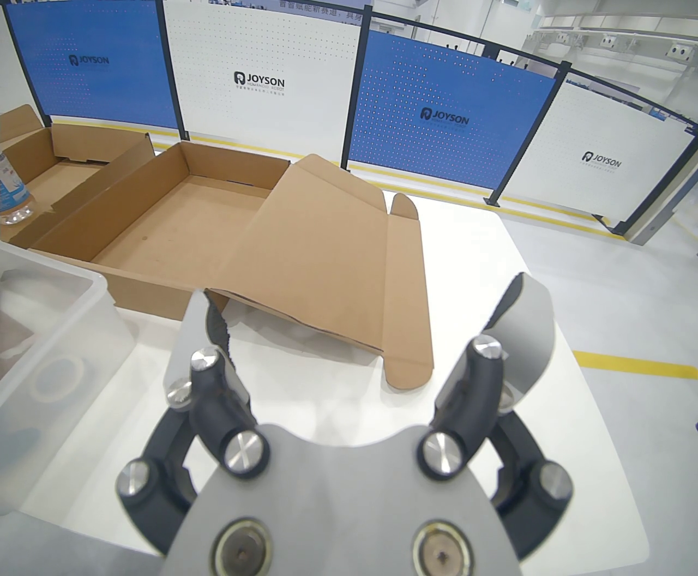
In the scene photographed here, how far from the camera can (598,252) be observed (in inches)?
85.97

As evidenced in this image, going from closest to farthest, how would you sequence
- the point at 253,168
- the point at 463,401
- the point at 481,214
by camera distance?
the point at 463,401 → the point at 253,168 → the point at 481,214

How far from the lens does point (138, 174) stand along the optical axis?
1.278ft

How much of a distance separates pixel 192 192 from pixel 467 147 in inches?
94.19

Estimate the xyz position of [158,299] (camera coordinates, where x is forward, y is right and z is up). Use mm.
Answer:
(273, -203, -25)

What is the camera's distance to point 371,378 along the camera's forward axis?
0.947 ft

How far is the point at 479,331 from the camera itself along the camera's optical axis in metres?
0.356

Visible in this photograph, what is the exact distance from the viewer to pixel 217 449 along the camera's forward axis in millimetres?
63

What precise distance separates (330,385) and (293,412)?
0.045 meters

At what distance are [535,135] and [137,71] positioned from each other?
334.3 centimetres

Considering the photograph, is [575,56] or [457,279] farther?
[575,56]

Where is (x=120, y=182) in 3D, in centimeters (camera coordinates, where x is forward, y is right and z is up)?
(36.1, -33.0, 13.6)

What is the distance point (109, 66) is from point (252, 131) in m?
1.278

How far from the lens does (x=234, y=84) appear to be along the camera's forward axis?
6.705ft

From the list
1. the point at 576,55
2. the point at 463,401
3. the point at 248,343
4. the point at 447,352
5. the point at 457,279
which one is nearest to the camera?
the point at 463,401

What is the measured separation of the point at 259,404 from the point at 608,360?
1.982 meters

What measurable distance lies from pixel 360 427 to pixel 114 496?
0.212 meters

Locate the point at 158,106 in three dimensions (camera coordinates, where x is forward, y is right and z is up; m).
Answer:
(2.188, -1.670, 1.499)

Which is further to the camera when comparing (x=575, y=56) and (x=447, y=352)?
(x=575, y=56)

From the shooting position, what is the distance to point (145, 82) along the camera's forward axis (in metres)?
2.050

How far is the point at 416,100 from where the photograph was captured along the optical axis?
2.008 meters

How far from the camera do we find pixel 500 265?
46.5 cm
